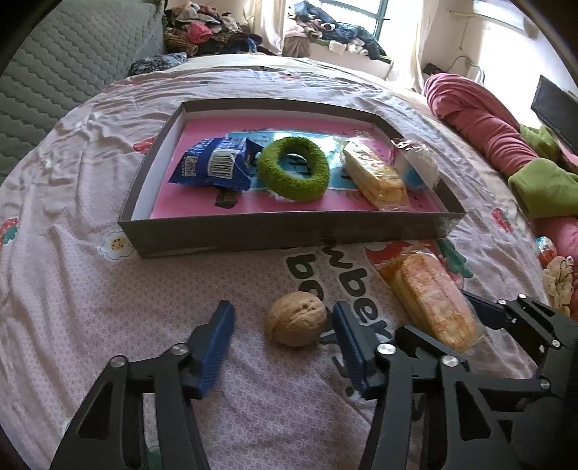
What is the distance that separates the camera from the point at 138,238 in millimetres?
123

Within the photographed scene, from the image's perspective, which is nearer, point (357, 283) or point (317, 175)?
point (357, 283)

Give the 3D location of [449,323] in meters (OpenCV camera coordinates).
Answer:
(0.098, 0.045, 0.101)

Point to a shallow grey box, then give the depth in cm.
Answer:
(289,227), 14.3 cm

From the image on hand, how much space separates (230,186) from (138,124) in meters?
0.233

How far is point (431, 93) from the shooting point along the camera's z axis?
0.583 metres

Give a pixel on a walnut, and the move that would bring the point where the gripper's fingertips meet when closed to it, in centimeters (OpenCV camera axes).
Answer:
[295,317], offset (0.5, 0.1, -2.1)

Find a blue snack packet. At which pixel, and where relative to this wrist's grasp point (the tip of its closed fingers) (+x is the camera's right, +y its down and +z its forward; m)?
[216,163], offset (-0.055, -0.103, 0.034)

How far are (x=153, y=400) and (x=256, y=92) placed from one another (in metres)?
0.446

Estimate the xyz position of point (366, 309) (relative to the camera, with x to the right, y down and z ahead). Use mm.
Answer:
(53, 40, 137)

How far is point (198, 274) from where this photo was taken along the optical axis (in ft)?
0.448

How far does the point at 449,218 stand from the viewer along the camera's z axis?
167mm

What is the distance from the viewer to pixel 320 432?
0.083m

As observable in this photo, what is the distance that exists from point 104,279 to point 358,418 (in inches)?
7.07

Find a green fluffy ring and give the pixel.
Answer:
(292, 169)

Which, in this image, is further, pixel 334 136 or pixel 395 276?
pixel 334 136

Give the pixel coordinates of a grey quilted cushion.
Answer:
(71, 65)

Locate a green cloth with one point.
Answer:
(541,187)

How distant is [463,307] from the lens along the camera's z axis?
106mm

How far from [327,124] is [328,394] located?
324 mm

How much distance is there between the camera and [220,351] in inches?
3.56

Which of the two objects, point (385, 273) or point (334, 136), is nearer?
point (385, 273)

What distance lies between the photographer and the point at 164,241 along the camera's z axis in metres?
0.129
